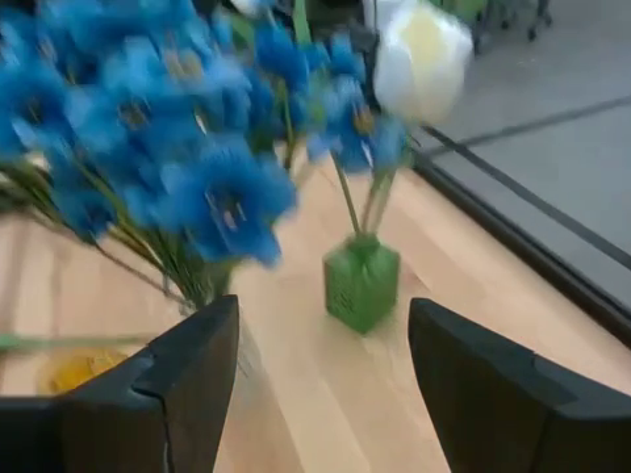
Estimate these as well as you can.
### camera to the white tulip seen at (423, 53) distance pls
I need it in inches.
It's 5.5in away.

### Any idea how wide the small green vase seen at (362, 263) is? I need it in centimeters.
Around 6.7cm, I'd say.

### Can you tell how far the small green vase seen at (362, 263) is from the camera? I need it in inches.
I'd say 14.5in.

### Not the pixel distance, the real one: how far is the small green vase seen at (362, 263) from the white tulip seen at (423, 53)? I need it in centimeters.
That's roughly 24.5cm.

